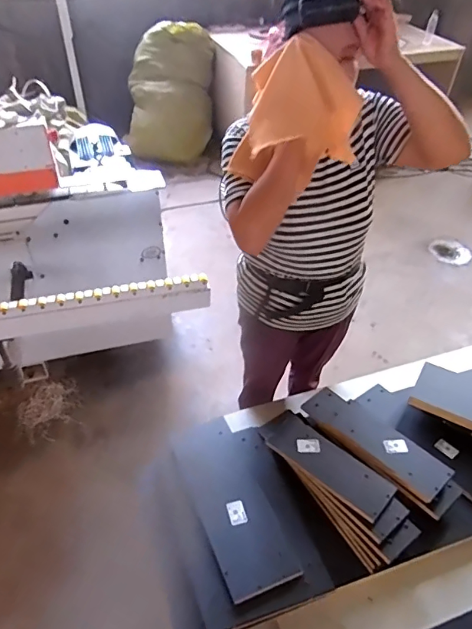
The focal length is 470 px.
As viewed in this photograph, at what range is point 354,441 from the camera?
1369 millimetres

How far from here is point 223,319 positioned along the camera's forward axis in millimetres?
2632

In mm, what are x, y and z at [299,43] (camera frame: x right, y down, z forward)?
(123, -529, 953)

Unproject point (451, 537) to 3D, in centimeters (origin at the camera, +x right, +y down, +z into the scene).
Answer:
(57.3, 59.3, 122.6)

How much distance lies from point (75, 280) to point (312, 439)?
115.8cm

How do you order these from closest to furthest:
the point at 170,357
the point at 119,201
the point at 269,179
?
the point at 269,179 → the point at 119,201 → the point at 170,357

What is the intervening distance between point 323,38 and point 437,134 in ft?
1.07

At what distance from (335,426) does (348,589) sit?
1.457ft

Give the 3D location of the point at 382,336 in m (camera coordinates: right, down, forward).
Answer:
(0.771, 0.118, 2.498)

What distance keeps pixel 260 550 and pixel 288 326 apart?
0.60 m

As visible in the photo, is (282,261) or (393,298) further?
(393,298)

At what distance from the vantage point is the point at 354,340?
2.49 metres

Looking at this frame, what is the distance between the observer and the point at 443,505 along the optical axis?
1.23 m

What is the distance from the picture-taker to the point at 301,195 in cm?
111.3

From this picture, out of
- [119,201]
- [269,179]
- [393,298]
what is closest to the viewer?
[269,179]

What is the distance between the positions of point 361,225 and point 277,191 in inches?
11.13

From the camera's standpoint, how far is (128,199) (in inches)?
71.38

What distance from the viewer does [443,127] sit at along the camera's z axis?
3.440 feet

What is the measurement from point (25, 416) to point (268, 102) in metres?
1.69

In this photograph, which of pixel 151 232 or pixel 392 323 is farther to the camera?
pixel 392 323

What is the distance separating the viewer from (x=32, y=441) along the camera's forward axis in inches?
77.65

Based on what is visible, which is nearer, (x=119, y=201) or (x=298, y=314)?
(x=298, y=314)

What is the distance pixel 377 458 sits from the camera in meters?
1.33
